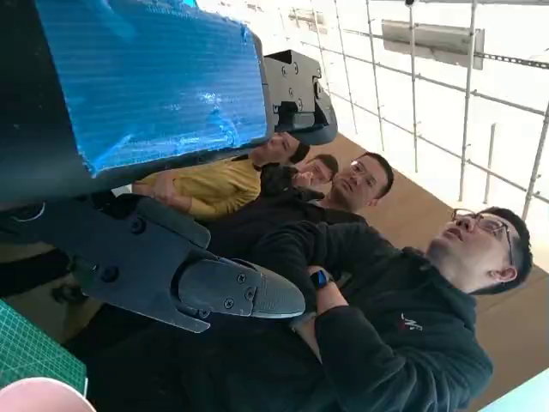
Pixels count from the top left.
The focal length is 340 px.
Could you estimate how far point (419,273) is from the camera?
About 74.3 cm.

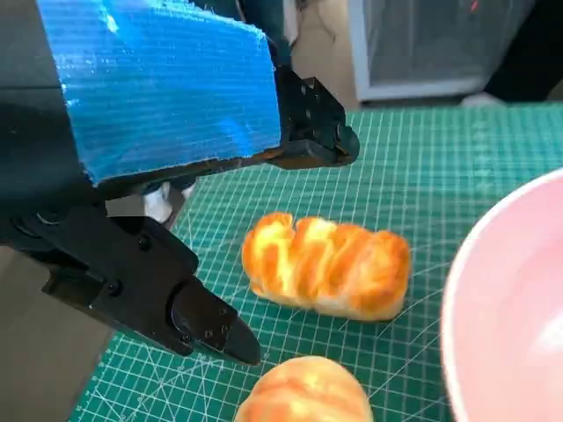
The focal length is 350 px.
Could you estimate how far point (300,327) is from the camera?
About 23.7 cm.

